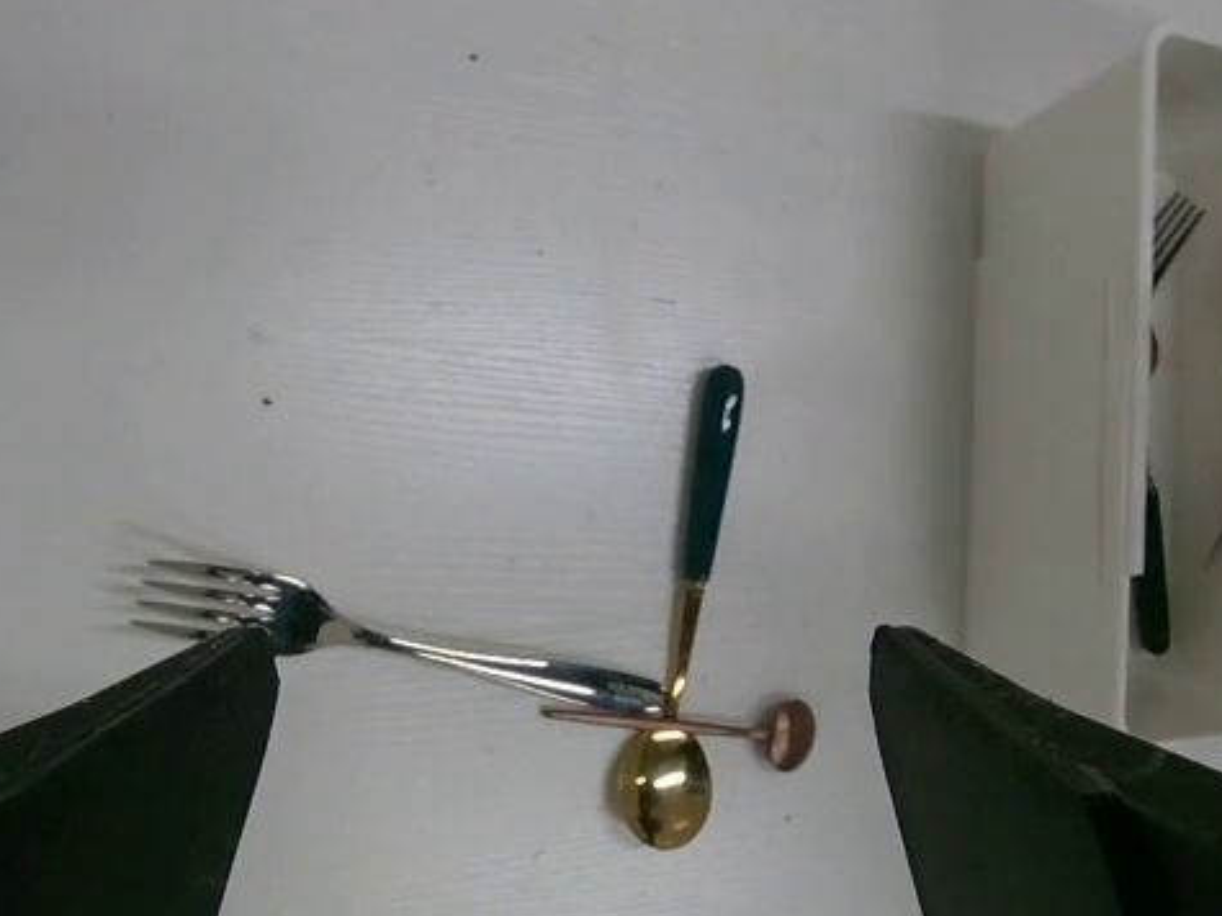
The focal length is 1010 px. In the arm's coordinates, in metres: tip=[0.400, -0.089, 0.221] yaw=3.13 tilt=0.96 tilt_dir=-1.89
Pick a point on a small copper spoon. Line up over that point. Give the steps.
Small copper spoon: at (706, 724)
Going straight down, the gripper lands at: (341, 590)
Offset right in the image ≈ 0.140 m
Offset up in the image ≈ -0.055 m
Image right, in the arm's axes = (cos(yaw), sin(yaw)) = (cos(3.13), sin(3.13)) = (-1.000, 0.012)
Image up, in the arm's axes = (-sin(yaw), cos(yaw)) = (-0.012, -1.000)
Move = offset right · image right + offset up · image up = 0.140 · (-1.000, 0.012) + (-0.055) · (-0.012, -1.000) = (-0.139, 0.057) m
Target = tip + move = (0.400, -0.089) + (-0.139, 0.057) = (0.261, -0.032) m
Length of the move = √((-0.139)² + 0.057²) = 0.150 m
Already lined up (within 0.02 m)? 0.150 ≥ 0.02, so no
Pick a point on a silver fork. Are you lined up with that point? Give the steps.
Silver fork: at (392, 644)
Going straight down, the gripper lands at: (341, 590)
Offset right in the image ≈ 0.017 m
Offset up in the image ≈ -0.019 m
Image right, in the arm's axes = (cos(yaw), sin(yaw)) = (cos(3.13), sin(3.13)) = (-1.000, 0.012)
Image up, in the arm's axes = (-sin(yaw), cos(yaw)) = (-0.012, -1.000)
Move = offset right · image right + offset up · image up = 0.017 · (-1.000, 0.012) + (-0.019) · (-0.012, -1.000) = (-0.017, 0.019) m
Target = tip + move = (0.400, -0.089) + (-0.017, 0.019) = (0.383, -0.070) m
Length of the move = √((-0.017)² + 0.019²) = 0.025 m
Lined up (within 0.02 m)? 0.025 ≥ 0.02, so no
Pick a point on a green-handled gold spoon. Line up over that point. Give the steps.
Green-handled gold spoon: at (703, 523)
Going straight down, the gripper lands at: (341, 590)
Offset right in the image ≈ 0.135 m
Offset up in the image ≈ 0.023 m
Image right, in the arm's axes = (cos(yaw), sin(yaw)) = (cos(3.13), sin(3.13)) = (-1.000, 0.012)
Image up, in the arm's axes = (-sin(yaw), cos(yaw)) = (-0.012, -1.000)
Move = offset right · image right + offset up · image up = 0.135 · (-1.000, 0.012) + 0.023 · (-0.012, -1.000) = (-0.135, -0.021) m
Target = tip + move = (0.400, -0.089) + (-0.135, -0.021) = (0.265, -0.110) m
Length of the move = √((-0.135)² + (-0.021)²) = 0.137 m
Already lined up (within 0.02 m)? 0.137 ≥ 0.02, so no
